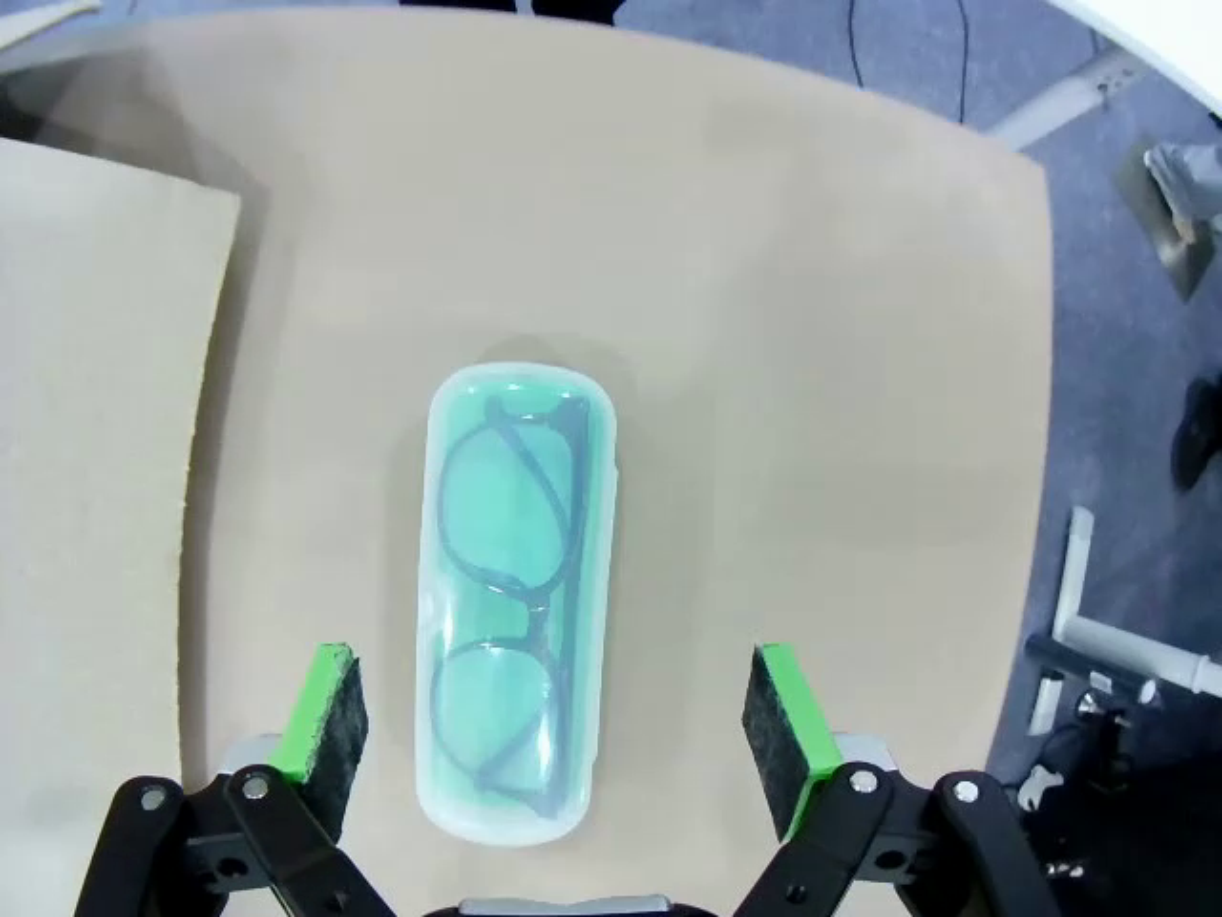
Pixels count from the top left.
Prompt: I'm wondering whether the mint-green case at (x=518, y=595) is less wide than 1.1 inches.
Response: No

Prompt: Give me the depth of the mint-green case at (x=518, y=595). Use inches.
Response: 8.6 inches

